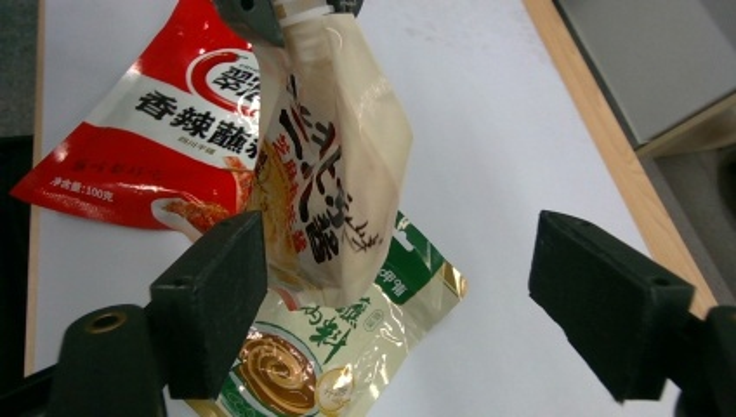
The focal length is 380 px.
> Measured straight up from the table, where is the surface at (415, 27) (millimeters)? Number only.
0
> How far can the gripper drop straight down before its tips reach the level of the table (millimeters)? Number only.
166
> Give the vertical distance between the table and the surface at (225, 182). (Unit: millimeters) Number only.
21
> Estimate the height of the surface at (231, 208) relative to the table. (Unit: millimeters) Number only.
23
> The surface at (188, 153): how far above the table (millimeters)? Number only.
17
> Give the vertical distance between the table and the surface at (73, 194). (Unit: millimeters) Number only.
17
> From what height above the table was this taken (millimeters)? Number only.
266
